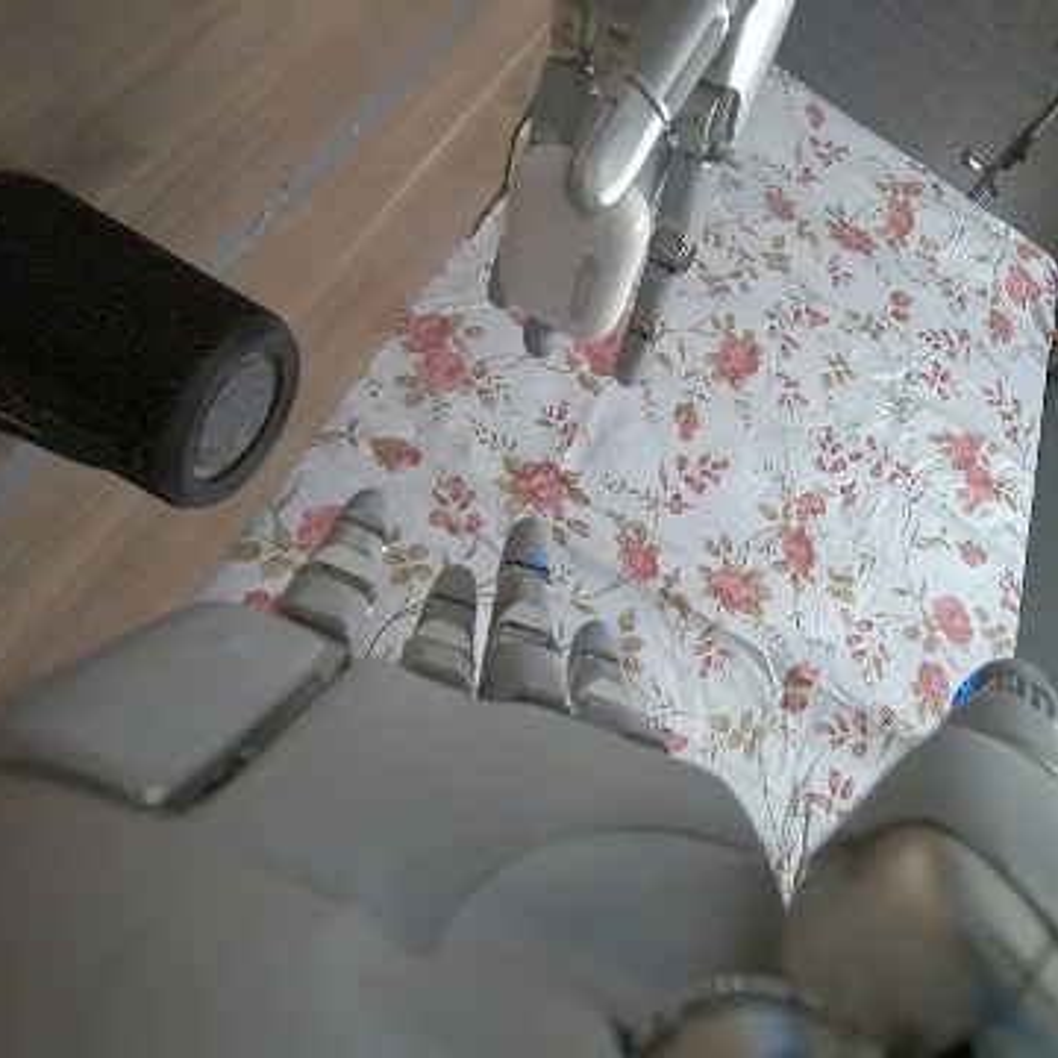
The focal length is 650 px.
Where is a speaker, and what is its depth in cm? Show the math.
Position in the image: (86, 336)
Endpoints: (28, 440), (147, 238)
Apparent size = √((147 - 28)² + (440 - 238)²) = 234 px
True size ≈ 7.9 cm
Depth = focal length · true size / apparent size = 650 · 7.9 / 234 = 21.9 cm
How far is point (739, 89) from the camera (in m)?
0.225
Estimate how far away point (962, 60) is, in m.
1.579
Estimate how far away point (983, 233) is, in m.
1.079
